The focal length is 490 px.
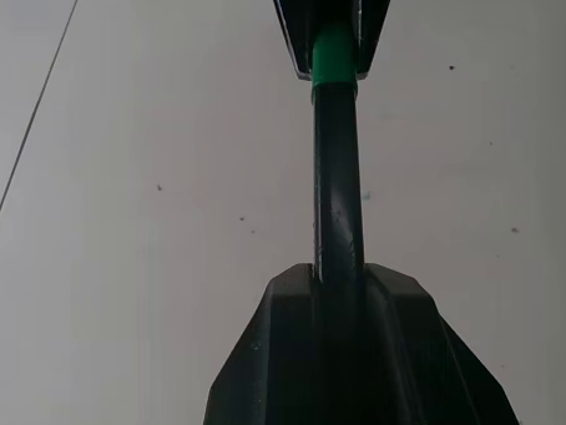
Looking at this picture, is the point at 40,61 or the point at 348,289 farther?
the point at 40,61

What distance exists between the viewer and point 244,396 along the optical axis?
0.207 feet

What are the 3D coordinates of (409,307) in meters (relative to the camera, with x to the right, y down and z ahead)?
(0.019, 0.014, 0.072)

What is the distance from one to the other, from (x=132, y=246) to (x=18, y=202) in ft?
0.255

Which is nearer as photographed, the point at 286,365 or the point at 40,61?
the point at 286,365

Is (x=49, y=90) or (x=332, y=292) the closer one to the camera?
(x=332, y=292)

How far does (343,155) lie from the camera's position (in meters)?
0.097

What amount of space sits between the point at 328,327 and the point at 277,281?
1.1 centimetres

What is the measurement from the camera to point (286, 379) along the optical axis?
62mm

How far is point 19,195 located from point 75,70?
0.077m

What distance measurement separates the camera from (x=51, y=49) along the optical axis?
28.5 cm

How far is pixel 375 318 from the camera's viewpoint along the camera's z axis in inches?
2.99

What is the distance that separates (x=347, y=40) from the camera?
0.105 m

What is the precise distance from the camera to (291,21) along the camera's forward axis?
0.106 metres

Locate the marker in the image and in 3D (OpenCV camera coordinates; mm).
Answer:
[335, 178], at (10, -6, 95)

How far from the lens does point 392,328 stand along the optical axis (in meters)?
0.069

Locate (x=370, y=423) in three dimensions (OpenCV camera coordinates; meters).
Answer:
(0.013, 0.032, 0.072)

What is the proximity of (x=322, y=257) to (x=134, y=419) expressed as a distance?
10.2 centimetres
